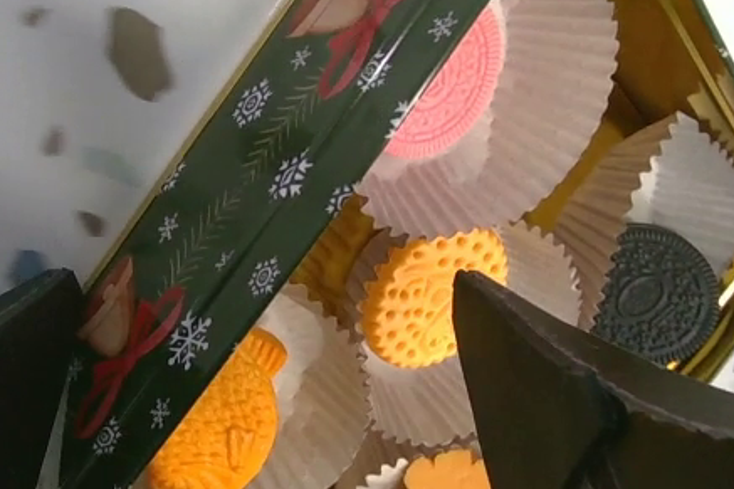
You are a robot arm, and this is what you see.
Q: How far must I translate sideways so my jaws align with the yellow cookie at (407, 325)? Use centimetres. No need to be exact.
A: right: 4
